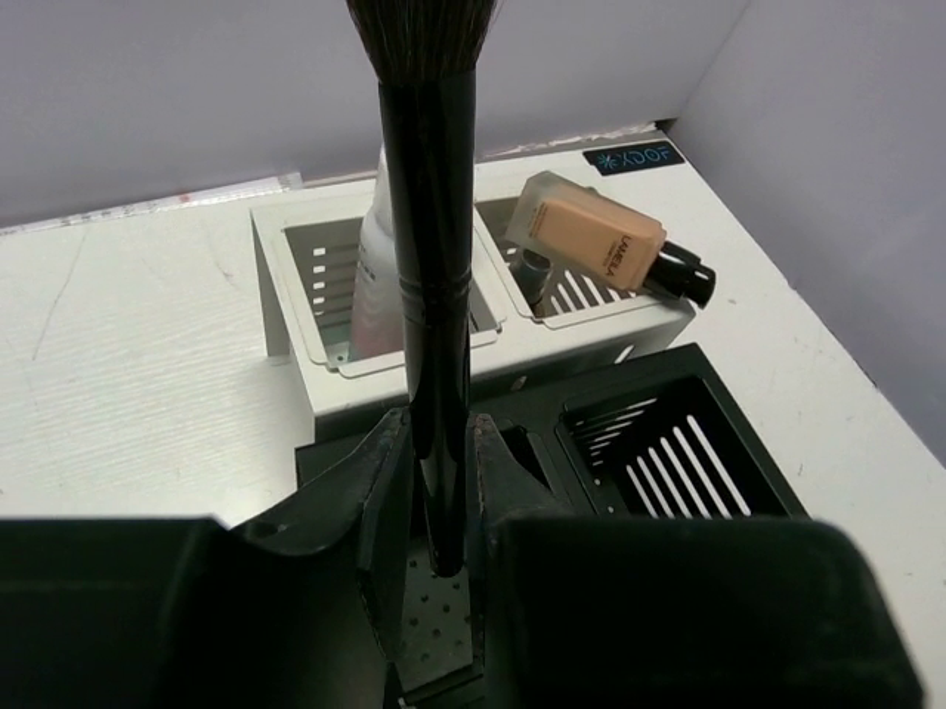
Answer false or true: the brush at pixel [422, 43] is to the left of the tan bottle at pixel [586, 232].
Options: false | true
true
If the camera image were flipped horizontally, on which side of the brush at pixel [422, 43] would the tan bottle at pixel [586, 232] appear, right or left?
Options: right | left
left
Suppose the brush at pixel [422, 43] and the tan bottle at pixel [586, 232] were shifted, keeping their distances from the camera, so it looked straight through both. Which would be in front, the tan bottle at pixel [586, 232] or the brush at pixel [422, 43]?
Options: the brush | the tan bottle
the brush
Suppose a depth-based mist overlay is applied to the picture. Which of the brush at pixel [422, 43] or the white bottle at pixel [376, 303] would be hidden less by the mist?
Options: the brush | the white bottle
the brush
